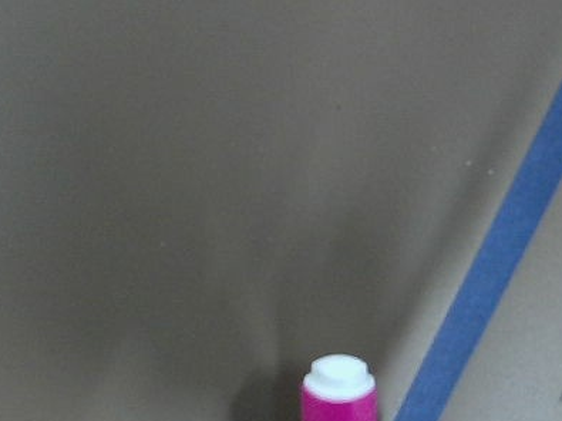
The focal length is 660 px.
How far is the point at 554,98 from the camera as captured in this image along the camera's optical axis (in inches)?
5.87

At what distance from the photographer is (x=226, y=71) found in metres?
0.147

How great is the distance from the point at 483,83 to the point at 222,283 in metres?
0.074

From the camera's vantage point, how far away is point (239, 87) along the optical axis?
0.148 meters

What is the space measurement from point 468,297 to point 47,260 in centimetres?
9.8

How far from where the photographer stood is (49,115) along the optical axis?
147 mm

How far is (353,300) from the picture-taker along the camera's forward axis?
0.504ft

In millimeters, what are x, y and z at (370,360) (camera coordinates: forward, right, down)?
(156, 21, 36)

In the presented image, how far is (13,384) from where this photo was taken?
0.507 ft

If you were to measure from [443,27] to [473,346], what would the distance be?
2.90 inches

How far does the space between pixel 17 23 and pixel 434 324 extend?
11.5 centimetres

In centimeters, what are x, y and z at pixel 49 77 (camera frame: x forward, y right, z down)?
(14.6, -5.0, -2.9)

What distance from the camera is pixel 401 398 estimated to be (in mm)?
157

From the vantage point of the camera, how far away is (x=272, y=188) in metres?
0.151

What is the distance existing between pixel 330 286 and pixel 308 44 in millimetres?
55

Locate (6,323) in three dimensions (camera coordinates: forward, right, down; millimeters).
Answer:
(153, -64, 26)

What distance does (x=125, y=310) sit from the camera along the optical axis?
0.503 feet
